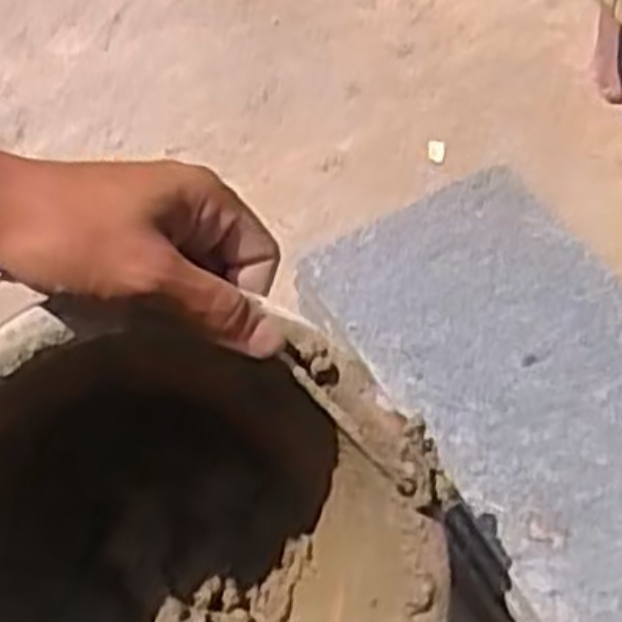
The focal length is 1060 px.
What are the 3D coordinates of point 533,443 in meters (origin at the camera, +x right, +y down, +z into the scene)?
(0.116, 0.069, 0.558)

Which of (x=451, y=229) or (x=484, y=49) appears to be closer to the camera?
(x=451, y=229)

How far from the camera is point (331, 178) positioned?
2.737ft

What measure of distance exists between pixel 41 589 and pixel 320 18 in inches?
24.30

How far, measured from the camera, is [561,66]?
0.90 m

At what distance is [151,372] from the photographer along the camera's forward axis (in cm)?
50.9

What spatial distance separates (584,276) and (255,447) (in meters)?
0.22

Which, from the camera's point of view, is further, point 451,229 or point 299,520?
point 451,229

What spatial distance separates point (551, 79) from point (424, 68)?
0.355 ft

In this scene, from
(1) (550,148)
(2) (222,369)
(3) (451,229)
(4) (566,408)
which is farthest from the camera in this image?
(1) (550,148)

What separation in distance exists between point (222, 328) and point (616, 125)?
1.698 feet

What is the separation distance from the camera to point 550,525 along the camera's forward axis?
0.53 m

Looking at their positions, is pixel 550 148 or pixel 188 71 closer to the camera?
pixel 550 148

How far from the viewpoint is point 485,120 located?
87.3 centimetres

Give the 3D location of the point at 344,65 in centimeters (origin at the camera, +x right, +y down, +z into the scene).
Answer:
(2.8, -21.1, 90.2)

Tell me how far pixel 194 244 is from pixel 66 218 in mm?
59

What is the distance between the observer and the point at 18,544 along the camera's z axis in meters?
0.51

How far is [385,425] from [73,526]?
0.582ft

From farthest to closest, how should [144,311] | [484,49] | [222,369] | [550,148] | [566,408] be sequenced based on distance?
[484,49]
[550,148]
[566,408]
[222,369]
[144,311]

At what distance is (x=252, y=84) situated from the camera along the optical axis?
3.004ft

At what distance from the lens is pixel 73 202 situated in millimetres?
402

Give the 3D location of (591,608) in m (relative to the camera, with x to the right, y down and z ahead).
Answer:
(0.131, 0.139, 0.503)

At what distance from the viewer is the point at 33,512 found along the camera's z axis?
522mm
